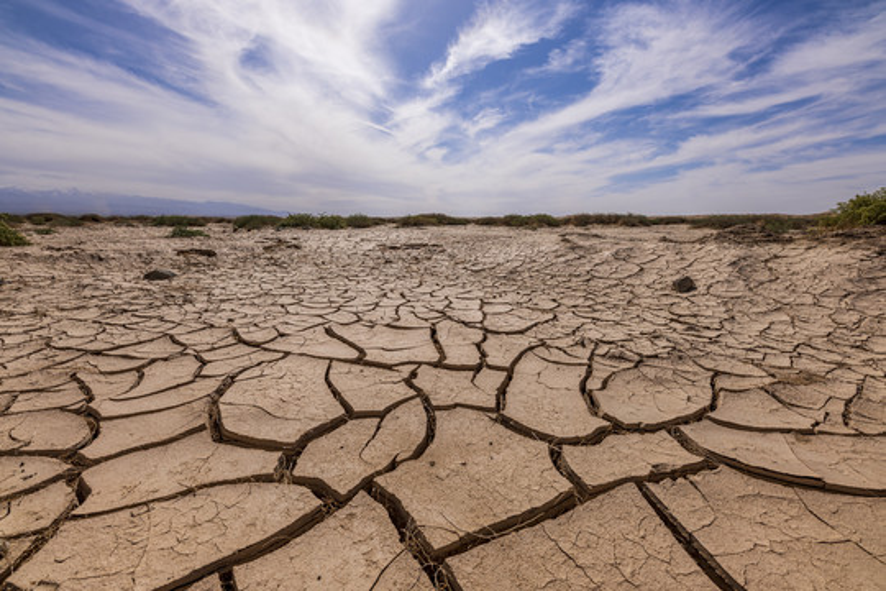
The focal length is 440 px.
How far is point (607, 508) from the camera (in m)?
0.643
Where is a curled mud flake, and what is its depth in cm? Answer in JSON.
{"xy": [171, 471], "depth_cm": 66.7}
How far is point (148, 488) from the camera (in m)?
0.651
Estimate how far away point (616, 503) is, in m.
0.646
